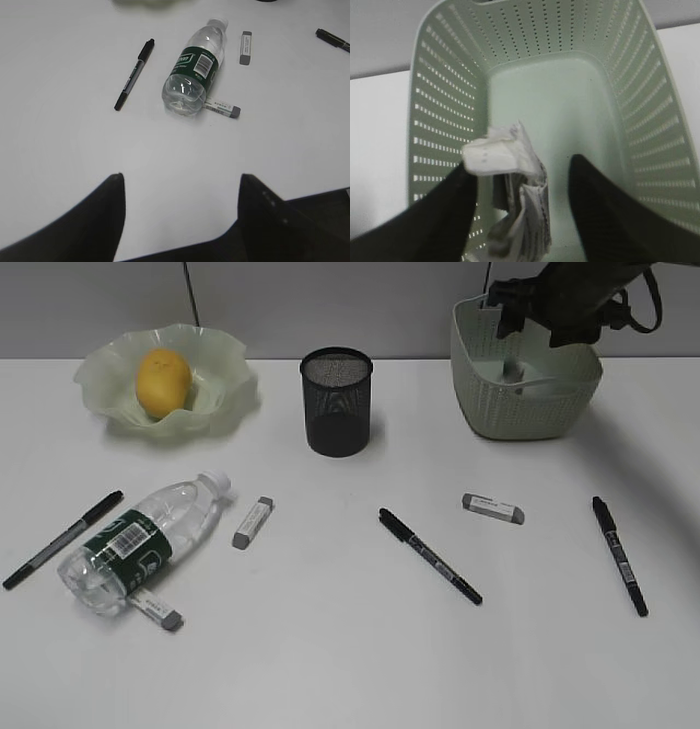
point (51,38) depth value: 45 centimetres
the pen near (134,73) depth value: 41 centimetres
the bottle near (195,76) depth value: 35 centimetres
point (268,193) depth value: 10 centimetres
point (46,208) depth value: 32 centimetres
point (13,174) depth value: 33 centimetres
